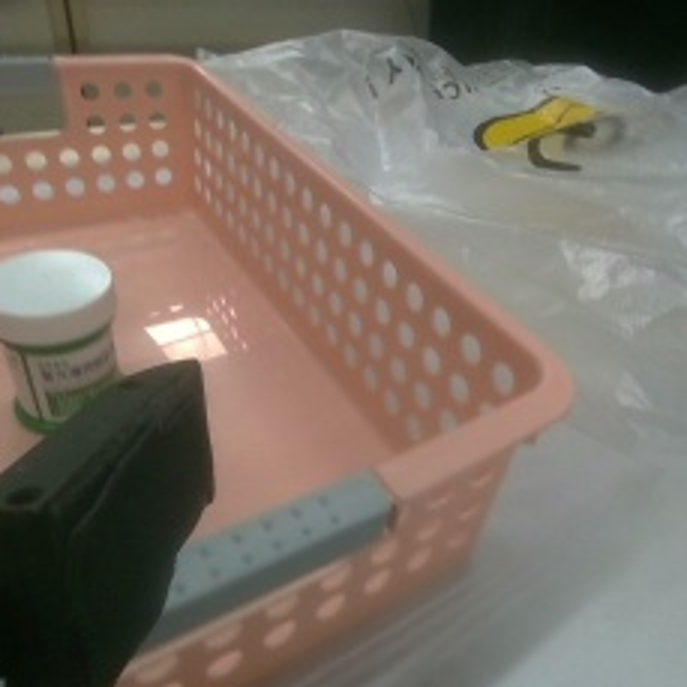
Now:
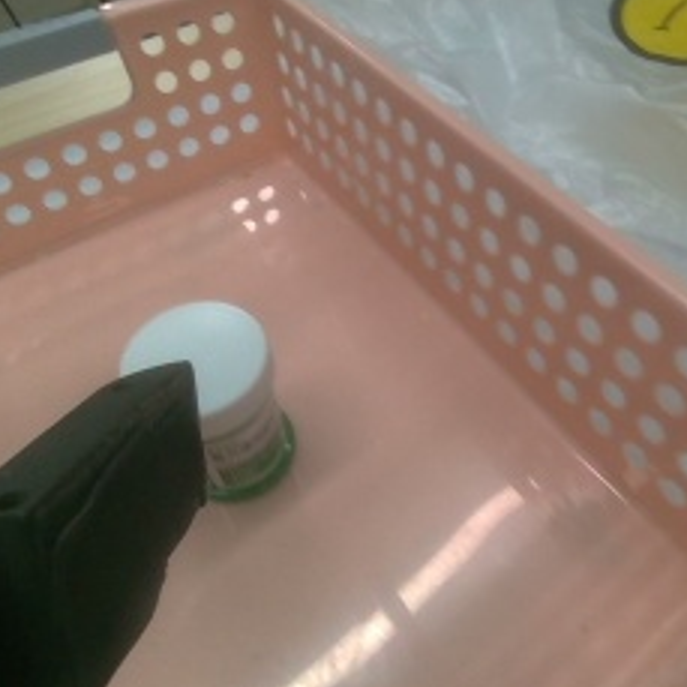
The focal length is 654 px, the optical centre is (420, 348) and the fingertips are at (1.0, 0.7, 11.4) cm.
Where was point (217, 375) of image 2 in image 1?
[47, 292]
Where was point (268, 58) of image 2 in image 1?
[187, 125]
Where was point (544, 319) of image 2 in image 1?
[369, 326]
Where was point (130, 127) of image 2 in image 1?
[56, 154]
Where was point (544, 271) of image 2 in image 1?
[374, 287]
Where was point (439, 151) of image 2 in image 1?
[309, 196]
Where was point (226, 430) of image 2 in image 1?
[52, 342]
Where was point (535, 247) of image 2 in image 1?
[370, 267]
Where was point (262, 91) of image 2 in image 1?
[178, 151]
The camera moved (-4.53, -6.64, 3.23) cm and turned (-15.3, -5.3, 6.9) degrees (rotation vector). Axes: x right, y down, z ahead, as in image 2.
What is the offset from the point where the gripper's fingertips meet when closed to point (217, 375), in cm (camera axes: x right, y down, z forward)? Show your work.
Match in image 1: (47, 292)
Lens distortion: small
Without the rotation = (47, 292) rotated by (15.3, 5.3, -6.9) degrees = (93, 158)
Parallax in y = 158 - 375 = -217 px
Pixels from centre = 158 - 348 = -190 px
Depth = (focal length * move down - pixels from centre * move ahead) / parallax = (654 * (-6.64) - (-190) * 3.23) / (-217) = (-4342.56 - (-613.7)) / (-217) = -3728.86 / (-217) = 17.2 cm
Right of the camera = (x - centre x) * depth / focal length = (217 - 420) * 17.2 / 654 = -5.3 cm
Down from the camera = (y - centre y) * depth / focal length = (375 - 348) * 17.2 / 654 = 0.7 cm
Offset = (right, down, depth) - fingertips = (-5.3, 0.7, 17.2) - (1.0, 0.7, 11.4) = (-6.3, 0.0, 5.8) cm
Is that point where the fingertips would close? no
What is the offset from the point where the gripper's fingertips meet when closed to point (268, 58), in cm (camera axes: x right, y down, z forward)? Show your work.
Match in image 1: (187, 125)
Lens distortion: small
Without the rotation = (187, 125) rotated by (15.3, 5.3, -6.9) degrees = (189, -52)
Parallax in y = -52 - 58 = -110 px
Pixels from centre = -52 - 348 = -400 px
Depth = (focal length * move down - pixels from centre * move ahead) / parallax = (654 * (-6.64) - (-400) * 3.23) / (-110) = (-4342.56 - (-1292)) / (-110) = -3050.56 / (-110) = 27.7 cm
Right of the camera = (x - centre x) * depth / focal length = (268 - 420) * 27.7 / 654 = -6.4 cm
Down from the camera = (y - centre y) * depth / focal length = (58 - 348) * 27.7 / 654 = -12.3 cm
Offset = (right, down, depth) - fingertips = (-6.4, -12.3, 27.7) - (1.0, 0.7, 11.4) = (-7.4, -13.0, 16.3) cm
Is that point where the fingertips would close? no
